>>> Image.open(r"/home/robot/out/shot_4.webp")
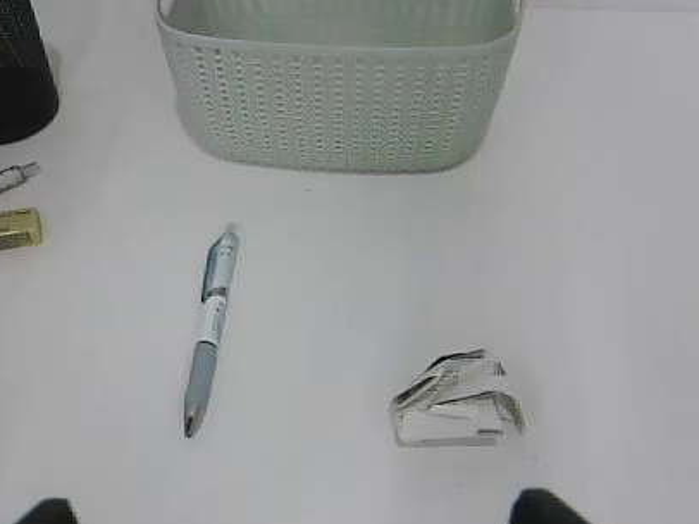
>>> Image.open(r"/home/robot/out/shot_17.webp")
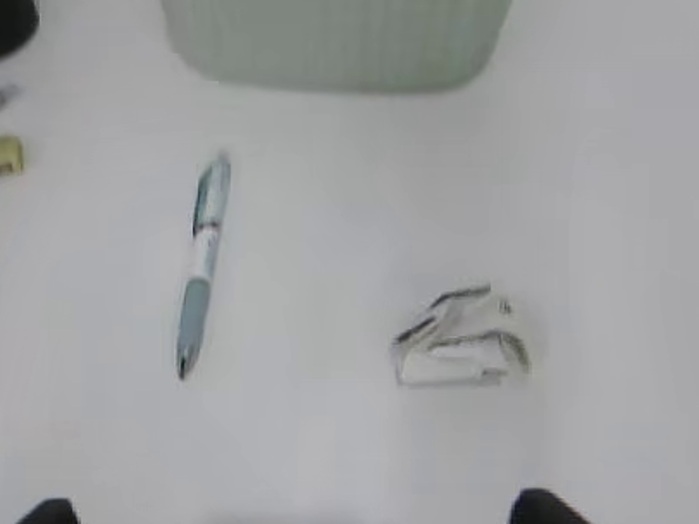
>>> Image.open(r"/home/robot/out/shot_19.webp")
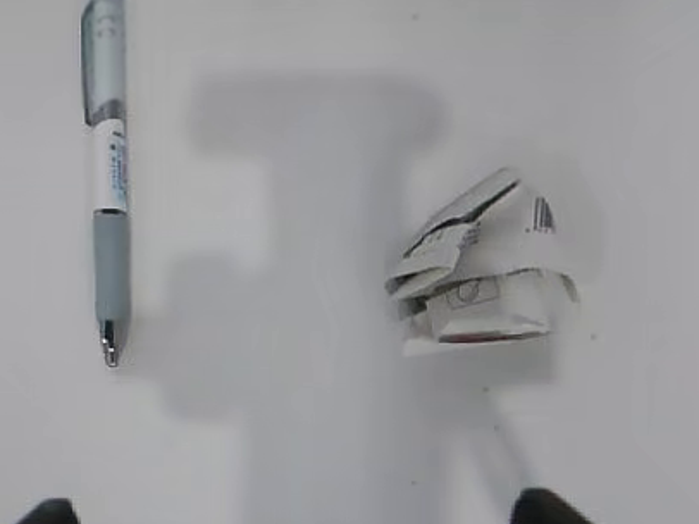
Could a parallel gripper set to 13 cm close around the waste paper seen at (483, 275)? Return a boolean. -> true
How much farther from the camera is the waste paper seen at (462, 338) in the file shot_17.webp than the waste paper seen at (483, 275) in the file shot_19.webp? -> 11.1 cm
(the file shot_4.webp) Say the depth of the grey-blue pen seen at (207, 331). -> 42.9 cm
